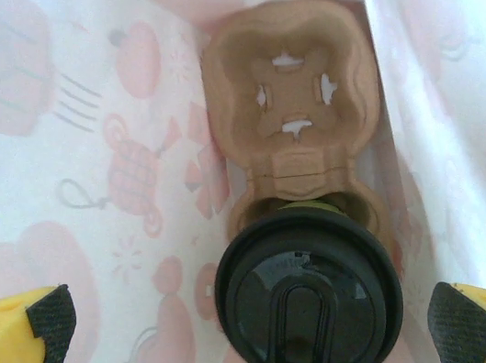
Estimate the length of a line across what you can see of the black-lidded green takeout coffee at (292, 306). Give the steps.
Real span ≈ 8.1 cm
Edges: (229, 339), (388, 259)
Apparent span = √((388 - 229)² + (339 - 259)²) = 178 px
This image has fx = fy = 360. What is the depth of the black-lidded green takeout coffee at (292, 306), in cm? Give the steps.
Depth = focal length · real span / apparent span = 360 · 8.1 / 178 = 16.4 cm
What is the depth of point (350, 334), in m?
0.157
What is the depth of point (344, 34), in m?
0.207
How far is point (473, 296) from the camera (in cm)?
7.9
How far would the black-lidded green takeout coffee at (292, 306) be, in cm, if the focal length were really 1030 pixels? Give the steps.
Depth = focal length · real span / apparent span = 1030 · 8.1 / 178 = 46.9 cm
